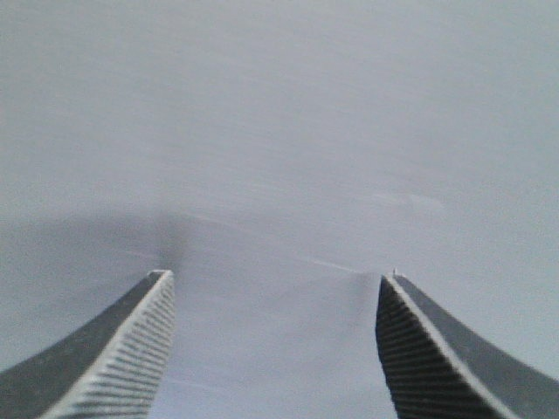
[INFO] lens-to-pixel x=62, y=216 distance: 12.4 cm
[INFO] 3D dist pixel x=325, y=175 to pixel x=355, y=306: 4.7 cm
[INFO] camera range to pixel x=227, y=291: 13.6 cm
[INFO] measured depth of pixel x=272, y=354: 14.6 cm
